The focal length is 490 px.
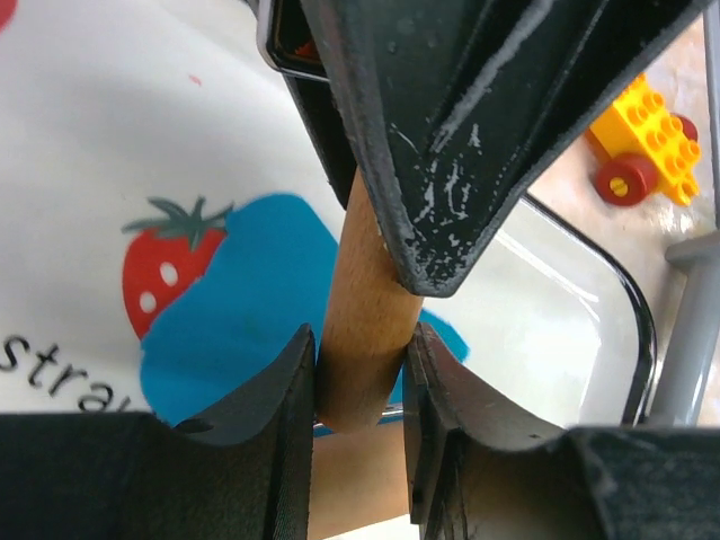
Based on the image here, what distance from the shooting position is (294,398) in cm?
8.9

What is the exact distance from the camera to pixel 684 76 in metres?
0.315

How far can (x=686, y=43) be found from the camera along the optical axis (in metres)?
0.325

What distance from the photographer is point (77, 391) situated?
0.160 m

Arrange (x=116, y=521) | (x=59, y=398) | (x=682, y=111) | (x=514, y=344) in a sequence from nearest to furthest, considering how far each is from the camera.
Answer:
(x=116, y=521) → (x=59, y=398) → (x=514, y=344) → (x=682, y=111)

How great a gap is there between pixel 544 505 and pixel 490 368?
0.570 feet

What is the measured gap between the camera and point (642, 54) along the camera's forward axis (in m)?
0.073

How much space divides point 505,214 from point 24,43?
0.189m

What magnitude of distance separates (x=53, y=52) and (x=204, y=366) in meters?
0.131

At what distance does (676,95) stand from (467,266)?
0.296m

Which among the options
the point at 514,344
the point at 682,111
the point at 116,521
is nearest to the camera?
the point at 116,521

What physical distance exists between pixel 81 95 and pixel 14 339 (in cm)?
9.2

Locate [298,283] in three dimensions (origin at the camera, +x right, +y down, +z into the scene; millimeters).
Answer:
(-24, 5, 192)

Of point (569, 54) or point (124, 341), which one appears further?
point (124, 341)

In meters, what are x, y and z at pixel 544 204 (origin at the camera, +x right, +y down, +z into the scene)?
(0.087, -0.031, 0.228)

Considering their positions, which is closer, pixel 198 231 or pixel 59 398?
pixel 59 398

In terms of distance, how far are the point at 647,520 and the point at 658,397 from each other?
23.1 centimetres

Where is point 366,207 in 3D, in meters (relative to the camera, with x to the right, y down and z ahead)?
(0.002, -0.014, 0.107)

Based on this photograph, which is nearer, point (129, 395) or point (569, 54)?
point (569, 54)

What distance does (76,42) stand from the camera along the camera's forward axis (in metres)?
0.186

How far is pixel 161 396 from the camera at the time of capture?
0.167m

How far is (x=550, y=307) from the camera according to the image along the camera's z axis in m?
0.229

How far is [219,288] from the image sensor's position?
18.2 centimetres
